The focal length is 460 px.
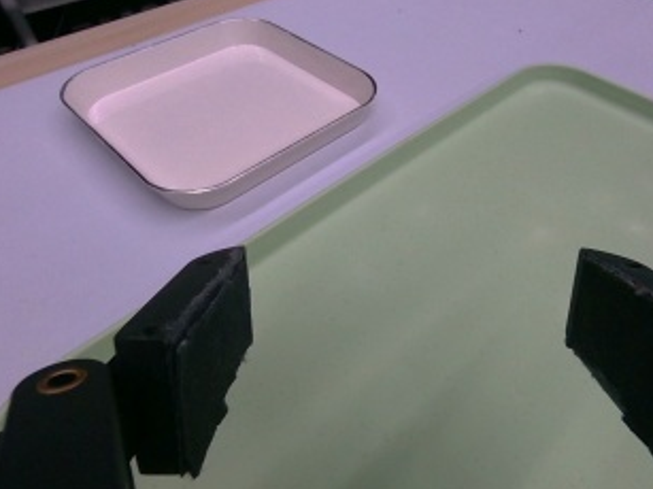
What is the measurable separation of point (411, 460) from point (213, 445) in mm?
71

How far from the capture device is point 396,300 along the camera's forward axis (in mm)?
203

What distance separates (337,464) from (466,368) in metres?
0.06

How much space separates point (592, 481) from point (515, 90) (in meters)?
0.24

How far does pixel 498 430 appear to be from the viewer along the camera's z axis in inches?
6.49

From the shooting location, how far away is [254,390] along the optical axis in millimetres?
182

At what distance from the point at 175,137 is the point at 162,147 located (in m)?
0.01

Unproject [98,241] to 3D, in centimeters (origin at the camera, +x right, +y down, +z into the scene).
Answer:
(-11.2, -0.2, 24.1)

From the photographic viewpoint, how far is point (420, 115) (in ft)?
0.98

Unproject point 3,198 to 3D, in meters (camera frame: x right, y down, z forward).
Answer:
(-0.173, -0.025, 0.265)

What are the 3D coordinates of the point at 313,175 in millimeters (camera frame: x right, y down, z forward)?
(-7, -39, 265)

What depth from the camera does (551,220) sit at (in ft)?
0.75

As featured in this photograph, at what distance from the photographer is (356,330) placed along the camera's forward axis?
0.20m

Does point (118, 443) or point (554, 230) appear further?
point (554, 230)

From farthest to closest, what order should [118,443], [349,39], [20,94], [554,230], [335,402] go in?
[349,39]
[20,94]
[554,230]
[335,402]
[118,443]

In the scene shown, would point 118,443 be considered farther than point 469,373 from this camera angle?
No

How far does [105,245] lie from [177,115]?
0.11 metres

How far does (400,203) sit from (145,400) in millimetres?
190

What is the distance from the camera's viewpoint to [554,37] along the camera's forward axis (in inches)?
14.25

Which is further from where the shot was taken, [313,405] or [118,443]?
[313,405]

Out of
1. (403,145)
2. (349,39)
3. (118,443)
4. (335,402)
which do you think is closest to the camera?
(118,443)

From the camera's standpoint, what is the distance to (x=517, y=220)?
9.06 inches

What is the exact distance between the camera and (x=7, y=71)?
36.9cm
